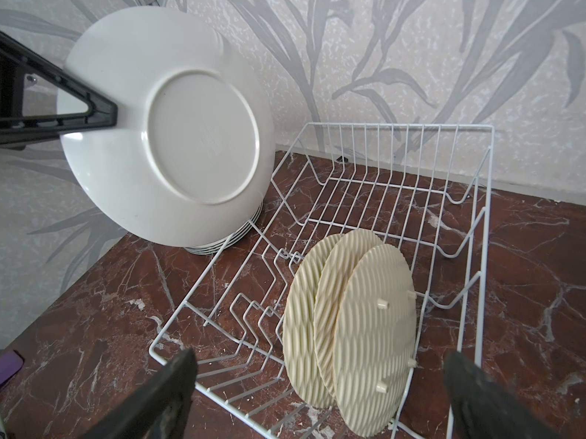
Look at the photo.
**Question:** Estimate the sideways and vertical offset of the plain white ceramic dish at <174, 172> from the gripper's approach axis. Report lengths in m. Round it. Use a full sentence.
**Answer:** The in-plane displacement from the gripper axis to the plain white ceramic dish at <174, 172> amounts to 0.12 metres left and 0.03 metres up.

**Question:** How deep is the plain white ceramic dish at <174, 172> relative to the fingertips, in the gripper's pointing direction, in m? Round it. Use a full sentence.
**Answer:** The forward offset of the plain white ceramic dish at <174, 172> from the gripper's fingertips along the gripper's pointing direction is 0.14 metres.

